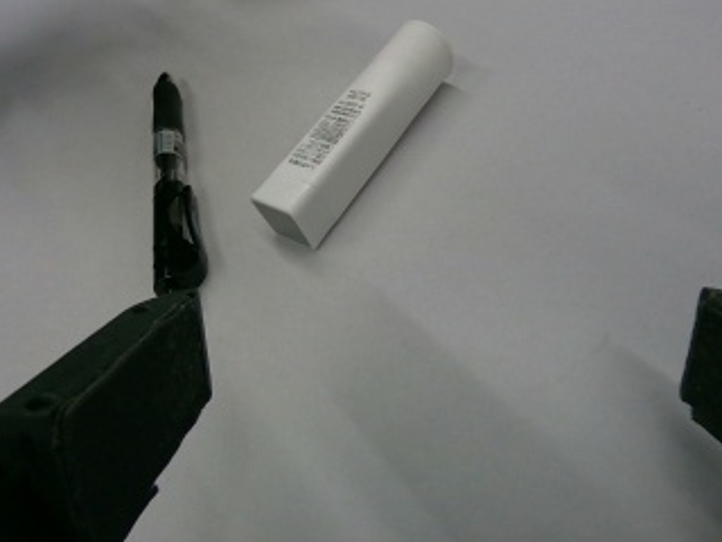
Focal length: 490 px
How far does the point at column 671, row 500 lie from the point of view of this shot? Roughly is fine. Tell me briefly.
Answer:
In camera coordinates, the point at column 671, row 500 has a depth of 9 centimetres.
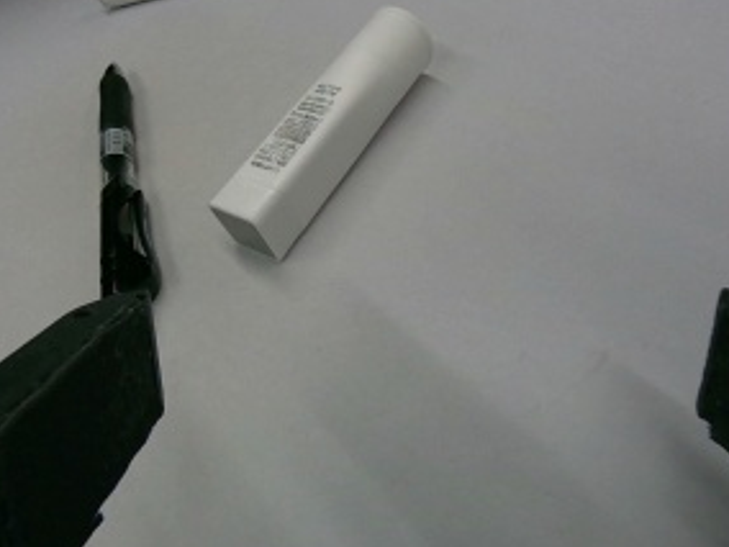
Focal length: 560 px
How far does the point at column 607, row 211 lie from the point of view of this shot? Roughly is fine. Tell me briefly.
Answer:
In camera coordinates, the point at column 607, row 211 has a depth of 14 centimetres.
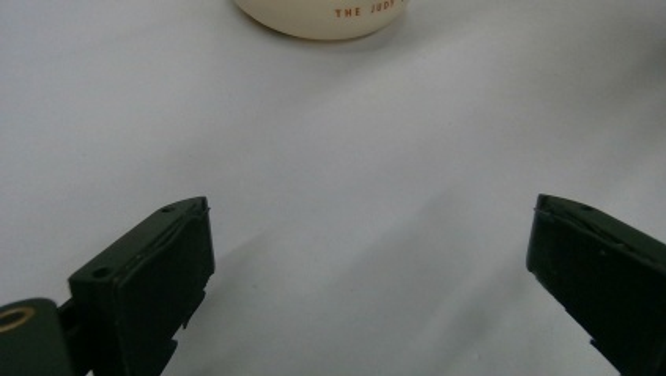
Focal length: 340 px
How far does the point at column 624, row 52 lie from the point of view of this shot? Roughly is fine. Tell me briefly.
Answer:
In camera coordinates, the point at column 624, row 52 has a depth of 20 centimetres.
